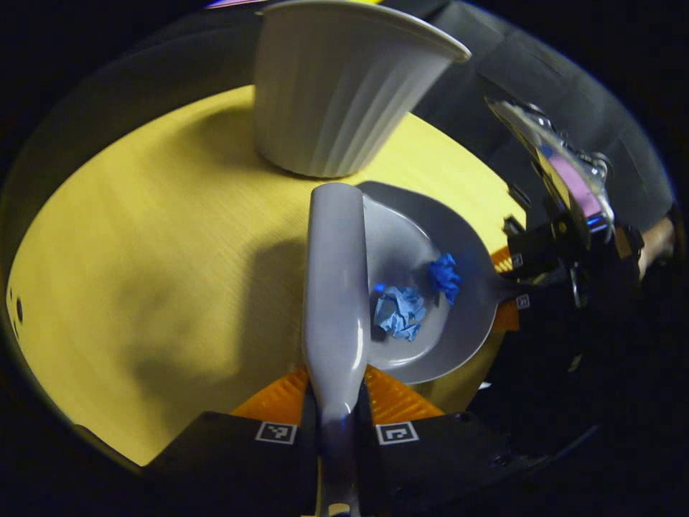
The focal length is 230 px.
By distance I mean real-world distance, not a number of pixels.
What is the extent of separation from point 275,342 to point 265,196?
0.175 m

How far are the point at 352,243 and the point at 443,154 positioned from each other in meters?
0.360

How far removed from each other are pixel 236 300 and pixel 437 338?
208 mm

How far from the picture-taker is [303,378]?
11.3 cm

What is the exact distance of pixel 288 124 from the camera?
17.4 cm

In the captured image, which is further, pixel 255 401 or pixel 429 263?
pixel 429 263

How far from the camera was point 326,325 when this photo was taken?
10.9cm

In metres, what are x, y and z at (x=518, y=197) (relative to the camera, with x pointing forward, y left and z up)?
(0.349, -0.350, 0.140)

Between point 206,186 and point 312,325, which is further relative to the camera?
point 206,186

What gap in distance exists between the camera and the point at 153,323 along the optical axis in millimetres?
155

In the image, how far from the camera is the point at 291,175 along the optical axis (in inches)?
10.03

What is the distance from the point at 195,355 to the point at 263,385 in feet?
0.232

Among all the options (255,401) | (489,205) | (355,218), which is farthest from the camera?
(489,205)

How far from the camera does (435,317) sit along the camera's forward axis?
0.744ft

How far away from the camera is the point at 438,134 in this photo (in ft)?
1.257

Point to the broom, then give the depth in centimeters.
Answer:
[334,288], 11.8 centimeters

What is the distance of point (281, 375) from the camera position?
177mm

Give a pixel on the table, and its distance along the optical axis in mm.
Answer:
(153,259), 178 mm

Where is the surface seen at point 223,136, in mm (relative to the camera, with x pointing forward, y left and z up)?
(259, 175, 205)
